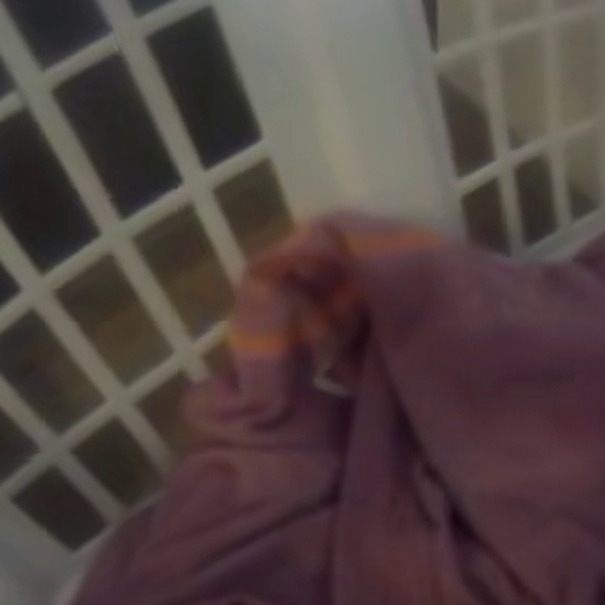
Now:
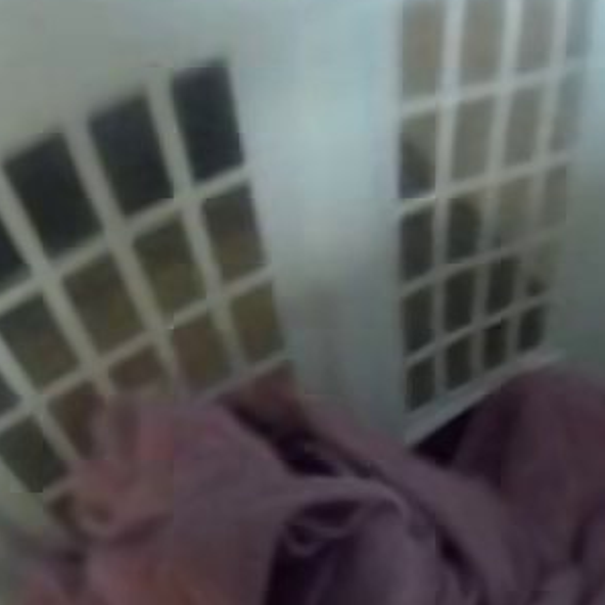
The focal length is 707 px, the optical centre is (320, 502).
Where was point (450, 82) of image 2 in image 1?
out of view
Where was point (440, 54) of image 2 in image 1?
out of view
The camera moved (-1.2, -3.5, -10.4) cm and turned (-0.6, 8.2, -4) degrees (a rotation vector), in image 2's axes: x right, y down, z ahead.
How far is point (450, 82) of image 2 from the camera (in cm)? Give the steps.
Same point in image 1: out of view, so can't triangulate
Depth ≈ 18.6 cm
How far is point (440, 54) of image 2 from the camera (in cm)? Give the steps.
Same point in image 1: out of view, so can't triangulate
Depth ≈ 17.5 cm
